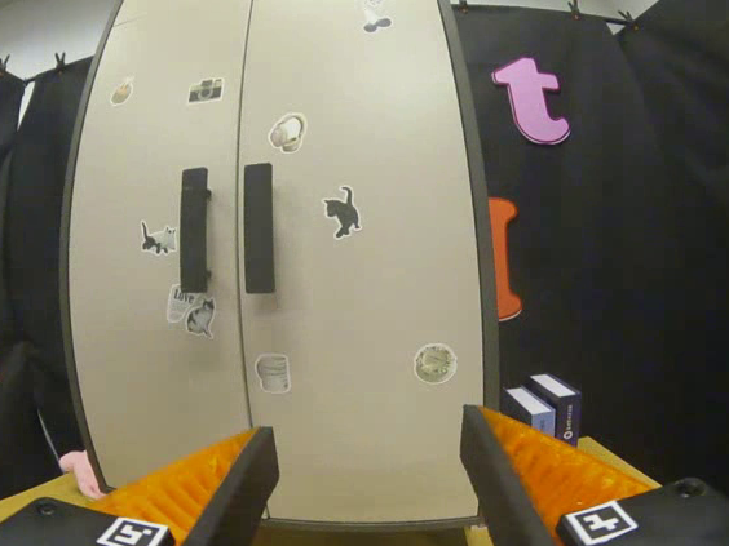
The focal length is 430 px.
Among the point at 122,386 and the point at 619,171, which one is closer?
the point at 122,386

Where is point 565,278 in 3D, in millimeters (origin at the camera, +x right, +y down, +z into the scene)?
(483, 20, 912)

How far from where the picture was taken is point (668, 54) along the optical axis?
762mm

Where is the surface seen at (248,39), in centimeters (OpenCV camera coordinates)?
(-15.0, -34.2, 44.1)

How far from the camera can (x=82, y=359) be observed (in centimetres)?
44.6

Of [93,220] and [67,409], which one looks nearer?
[93,220]

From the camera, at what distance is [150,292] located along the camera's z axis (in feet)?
1.44

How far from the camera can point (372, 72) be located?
16.80 inches

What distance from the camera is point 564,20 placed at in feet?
3.08

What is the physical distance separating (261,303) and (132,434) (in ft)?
0.92

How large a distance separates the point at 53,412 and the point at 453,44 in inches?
61.17

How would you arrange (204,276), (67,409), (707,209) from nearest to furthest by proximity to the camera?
(204,276)
(707,209)
(67,409)

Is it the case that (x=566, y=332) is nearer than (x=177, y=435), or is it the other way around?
(x=177, y=435)

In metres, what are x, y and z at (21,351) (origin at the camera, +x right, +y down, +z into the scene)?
(-1.105, 0.315, 0.976)

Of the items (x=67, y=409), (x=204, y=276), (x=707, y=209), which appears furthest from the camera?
(x=67, y=409)

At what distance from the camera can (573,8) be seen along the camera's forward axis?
3.104 ft

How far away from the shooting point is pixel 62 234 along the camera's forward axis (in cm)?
44.9

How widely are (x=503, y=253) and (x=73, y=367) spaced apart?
0.88m

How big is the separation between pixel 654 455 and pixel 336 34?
1.30m

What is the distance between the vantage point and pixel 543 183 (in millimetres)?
922

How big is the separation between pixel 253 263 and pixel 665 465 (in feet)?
3.89

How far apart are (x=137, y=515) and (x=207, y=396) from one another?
1.259 feet

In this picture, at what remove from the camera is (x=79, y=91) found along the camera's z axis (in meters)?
0.94
